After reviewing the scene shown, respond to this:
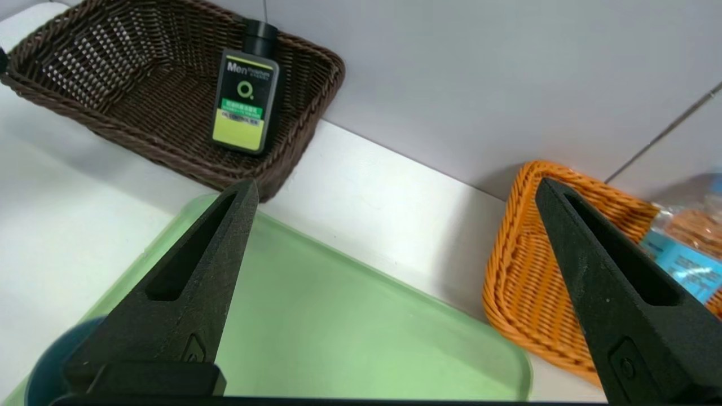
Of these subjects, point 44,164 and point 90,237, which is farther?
point 44,164

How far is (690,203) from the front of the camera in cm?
31.7

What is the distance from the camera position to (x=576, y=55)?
0.294 meters

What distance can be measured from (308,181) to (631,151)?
1.079ft

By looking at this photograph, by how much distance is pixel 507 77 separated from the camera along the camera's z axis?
13.15 inches

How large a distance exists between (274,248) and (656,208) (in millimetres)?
386

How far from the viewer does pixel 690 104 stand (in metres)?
0.284

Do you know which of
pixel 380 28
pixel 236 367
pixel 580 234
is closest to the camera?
pixel 580 234

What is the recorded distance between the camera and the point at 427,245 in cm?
41.0

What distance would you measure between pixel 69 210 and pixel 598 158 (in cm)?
54.0

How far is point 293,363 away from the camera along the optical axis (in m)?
0.326

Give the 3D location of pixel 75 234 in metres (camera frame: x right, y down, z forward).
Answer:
(-0.291, 0.029, 0.366)

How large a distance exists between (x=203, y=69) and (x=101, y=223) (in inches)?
8.96

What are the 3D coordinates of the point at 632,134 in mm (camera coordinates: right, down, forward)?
(239, -63, 323)

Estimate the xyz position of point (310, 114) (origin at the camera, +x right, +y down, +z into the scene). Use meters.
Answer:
(-0.051, -0.087, 0.352)

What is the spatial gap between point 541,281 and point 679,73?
0.728ft

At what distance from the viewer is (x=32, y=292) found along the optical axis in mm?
332

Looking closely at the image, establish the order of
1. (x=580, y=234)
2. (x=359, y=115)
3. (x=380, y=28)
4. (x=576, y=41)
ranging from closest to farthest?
1. (x=580, y=234)
2. (x=576, y=41)
3. (x=380, y=28)
4. (x=359, y=115)

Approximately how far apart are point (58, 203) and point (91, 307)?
12.9 centimetres

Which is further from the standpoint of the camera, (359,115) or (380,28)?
(359,115)

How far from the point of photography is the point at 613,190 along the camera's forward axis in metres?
0.369

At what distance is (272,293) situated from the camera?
1.172 feet

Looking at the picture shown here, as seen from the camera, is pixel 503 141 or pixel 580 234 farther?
pixel 503 141
